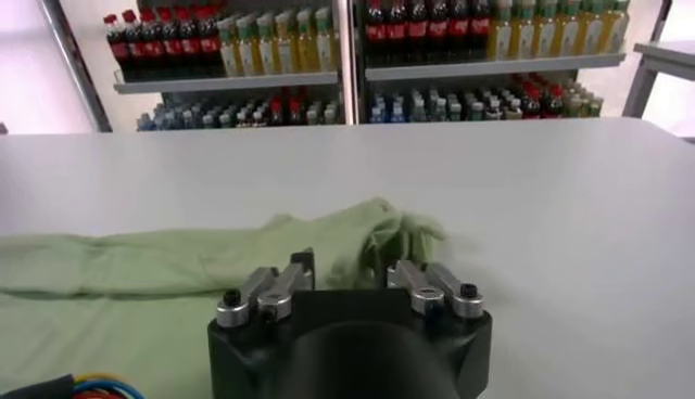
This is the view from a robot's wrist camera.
How far away does the point at (29, 60) sit from the point where this was shot? -> 6.3 feet.
Can you measure the point at (189, 43) to the point at (274, 44)? -> 1.1 feet.
Estimate the extra distance from the camera to the point at (189, 43) compared with the point at (628, 350). -> 3.6 feet.
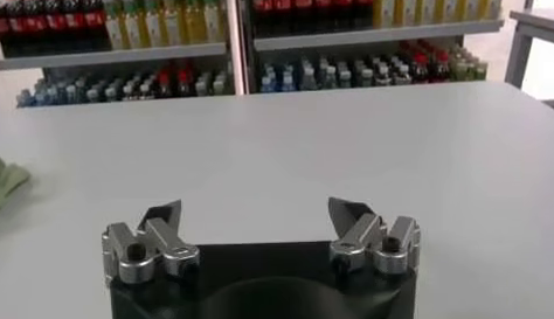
How far away does the point at (33, 177) sit from the point where this was shot? -> 1.5 feet.
Can you measure the point at (187, 35) to the point at (489, 229)? -> 4.3 feet.
Estimate the extra distance from the camera to the point at (493, 145) compared with the point at (381, 212). -> 0.3 feet.
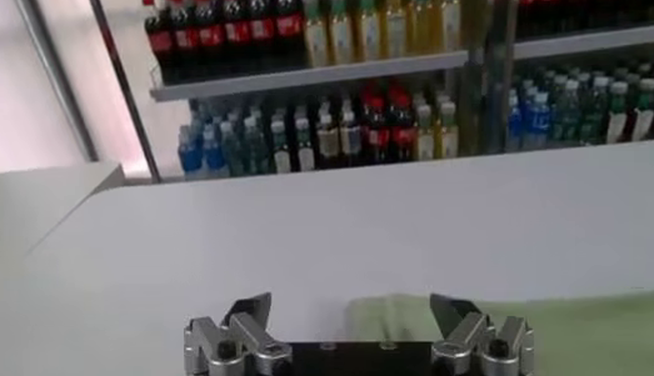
How far away does the point at (309, 109) sit from the point where this was shot? -> 4.5 feet.
Can you measure the point at (174, 26) to the point at (120, 113)? -> 3.4 feet.
